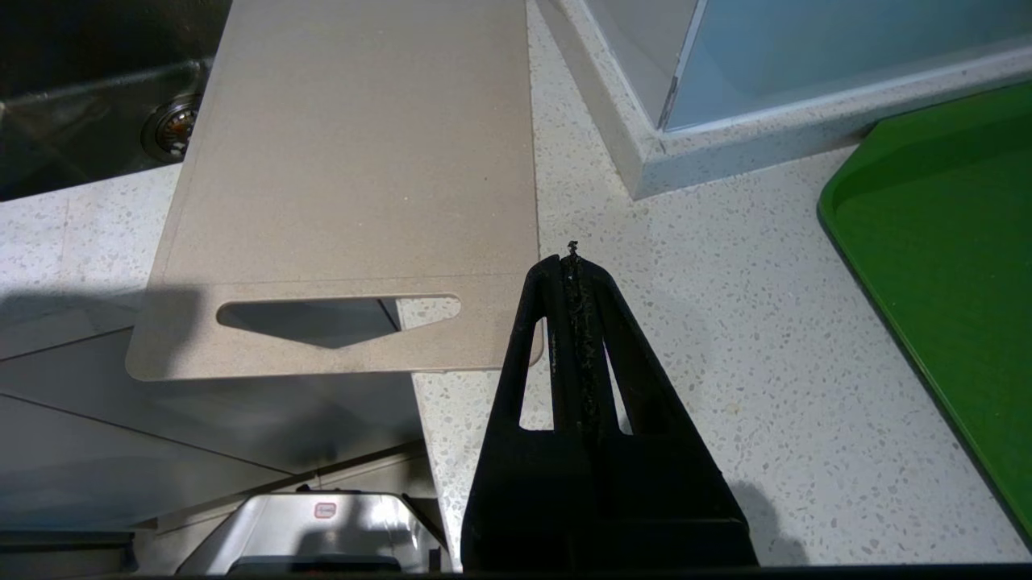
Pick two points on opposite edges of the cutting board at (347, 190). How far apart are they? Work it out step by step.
Actual size ≈ 26.3 cm
Edges: (176, 190), (534, 190)
Size in pixels = 534 - 176 = 358 px
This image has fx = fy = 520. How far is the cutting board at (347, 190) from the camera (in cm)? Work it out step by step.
Depth = focal length · actual size / size in pixels = 520 · 26.3 / 358 = 38.2 cm
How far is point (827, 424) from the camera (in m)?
0.304
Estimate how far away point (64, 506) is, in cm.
79.1
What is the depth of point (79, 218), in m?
0.371
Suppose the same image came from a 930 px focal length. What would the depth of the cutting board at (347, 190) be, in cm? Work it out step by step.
Depth = focal length · actual size / size in pixels = 930 · 26.3 / 358 = 68.3 cm
